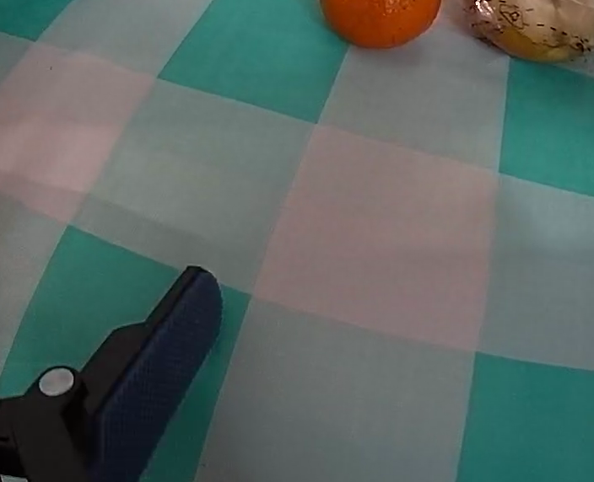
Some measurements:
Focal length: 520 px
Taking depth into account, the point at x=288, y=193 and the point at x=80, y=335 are 7 cm apart.
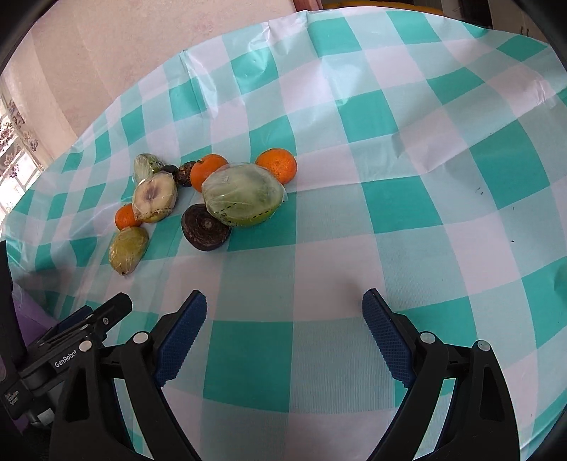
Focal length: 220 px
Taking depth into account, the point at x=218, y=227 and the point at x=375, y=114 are 19 cm apart.
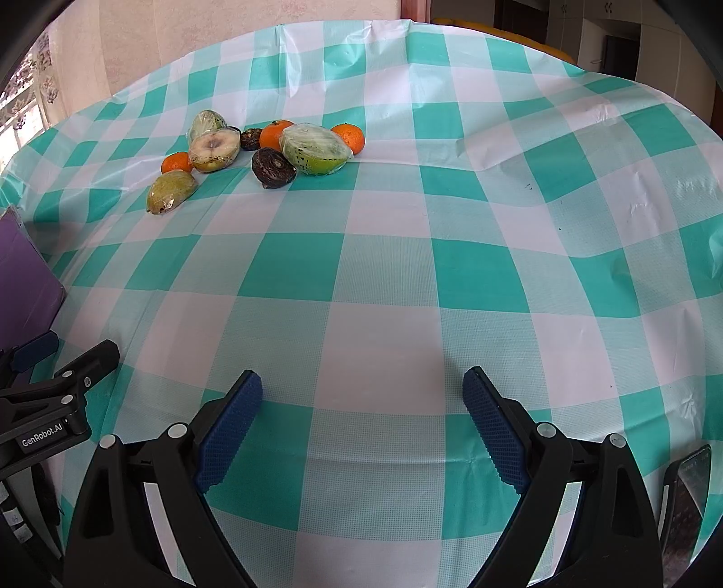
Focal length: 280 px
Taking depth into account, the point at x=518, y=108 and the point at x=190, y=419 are 39 cm apart.
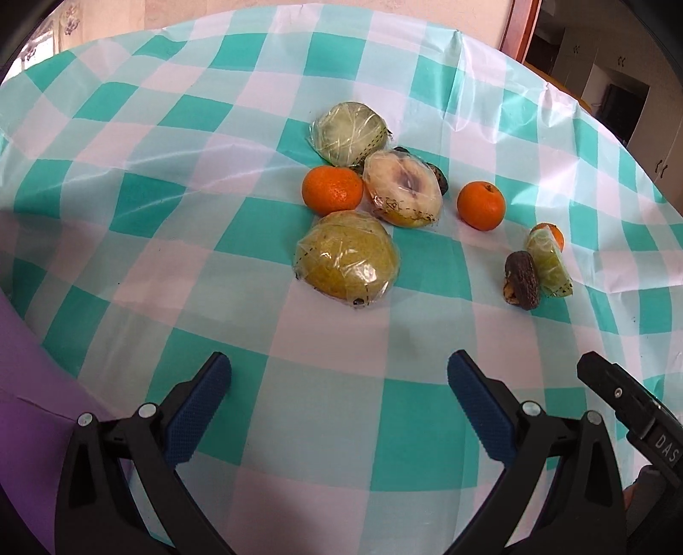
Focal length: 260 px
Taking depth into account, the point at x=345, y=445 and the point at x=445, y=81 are 32 cm apart.
